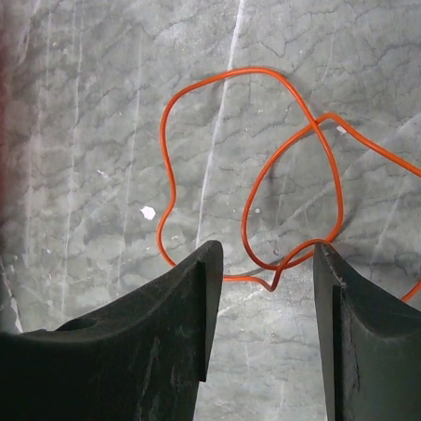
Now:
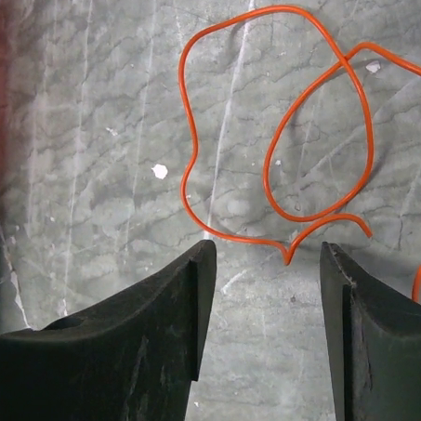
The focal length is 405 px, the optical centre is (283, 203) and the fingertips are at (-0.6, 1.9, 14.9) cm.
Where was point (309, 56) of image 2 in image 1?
[285, 115]
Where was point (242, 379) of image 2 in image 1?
[228, 405]
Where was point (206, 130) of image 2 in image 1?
[190, 178]
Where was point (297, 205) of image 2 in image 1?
[276, 250]
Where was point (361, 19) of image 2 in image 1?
[331, 84]
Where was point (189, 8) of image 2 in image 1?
[172, 65]
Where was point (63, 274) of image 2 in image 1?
[60, 302]
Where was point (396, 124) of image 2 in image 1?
[365, 181]
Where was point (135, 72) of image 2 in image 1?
[123, 121]
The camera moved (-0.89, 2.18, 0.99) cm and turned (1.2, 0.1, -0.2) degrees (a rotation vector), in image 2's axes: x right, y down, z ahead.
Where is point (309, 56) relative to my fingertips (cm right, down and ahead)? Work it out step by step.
Same point in image 1: (285, 115)
Lens distortion: small
With the camera's turn undone = (285, 115) rotated by (-1.2, -0.1, 0.2) degrees = (285, 124)
Shift in y = 124 - 56 = 68 px
Pixels from centre = 124 - 203 = -79 px
Depth = (focal length * move down - pixels from centre * move ahead) / shift = (405 * 2.18 - (-79) * 0.99) / 68 = (882.9 - (-78.21)) / 68 = 961.11 / 68 = 14.1 cm
Right of the camera = (x - centre x) * depth / focal length = (309 - 283) * 14.1 / 405 = 0.9 cm
Down from the camera = (y - centre y) * depth / focal length = (56 - 203) * 14.1 / 405 = -5.1 cm
Offset = (right, down, depth) - fingertips = (0.9, -5.1, 14.1) - (-0.6, 1.9, 14.9) = (1.5, -7.0, -0.8) cm
Is that point where the fingertips would close? no
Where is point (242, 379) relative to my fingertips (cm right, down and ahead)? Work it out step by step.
Same point in image 1: (228, 405)
Lens distortion: small
With the camera's turn undone = (228, 405) rotated by (-1.2, -0.1, 0.2) degrees = (226, 416)
Shift in y = 416 - 379 = 37 px
Pixels from centre = 416 - 203 = 213 px
Depth = (focal length * move down - pixels from centre * move ahead) / shift = (405 * 2.18 - 213 * 0.99) / 37 = (882.9 - 210.87) / 37 = 672.03 / 37 = 18.2 cm
Right of the camera = (x - centre x) * depth / focal length = (242 - 283) * 18.2 / 405 = -1.8 cm
Down from the camera = (y - centre y) * depth / focal length = (379 - 203) * 18.2 / 405 = 7.9 cm
Offset = (right, down, depth) - fingertips = (-1.8, 7.9, 18.2) - (-0.6, 1.9, 14.9) = (-1.2, 6.0, 3.3) cm
Is that point where the fingertips would close? no
